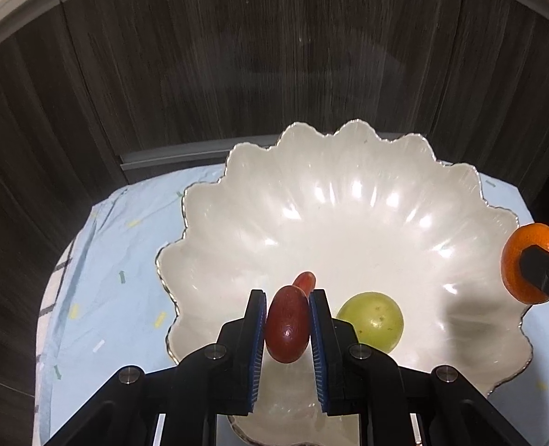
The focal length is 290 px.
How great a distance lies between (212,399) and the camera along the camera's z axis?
0.061 meters

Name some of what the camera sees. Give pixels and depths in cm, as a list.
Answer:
- green grape [371,321]: 16.6 cm
- scalloped white bowl [383,198]: 27.1 cm
- dark red grape [288,324]: 10.6 cm
- small red fruit [304,279]: 21.1 cm
- mandarin [513,268]: 11.4 cm

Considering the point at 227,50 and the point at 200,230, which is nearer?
the point at 200,230

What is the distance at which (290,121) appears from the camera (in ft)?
1.464

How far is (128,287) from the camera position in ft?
0.780

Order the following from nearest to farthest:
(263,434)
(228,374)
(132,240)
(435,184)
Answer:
(228,374) → (263,434) → (435,184) → (132,240)

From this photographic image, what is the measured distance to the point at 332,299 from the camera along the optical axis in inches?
8.88

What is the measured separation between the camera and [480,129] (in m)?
0.440

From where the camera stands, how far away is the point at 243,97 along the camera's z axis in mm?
408

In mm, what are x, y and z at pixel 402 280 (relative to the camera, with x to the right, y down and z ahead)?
(112, 51, 231)

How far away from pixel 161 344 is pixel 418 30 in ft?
1.646

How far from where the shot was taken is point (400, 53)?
345 millimetres

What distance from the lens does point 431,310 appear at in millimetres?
207

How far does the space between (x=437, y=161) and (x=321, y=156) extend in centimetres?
11.7

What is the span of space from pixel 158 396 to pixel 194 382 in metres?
0.013

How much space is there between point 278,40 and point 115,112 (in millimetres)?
286

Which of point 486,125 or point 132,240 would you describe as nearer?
point 132,240

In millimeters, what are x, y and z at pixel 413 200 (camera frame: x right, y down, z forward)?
(138, -23, 259)
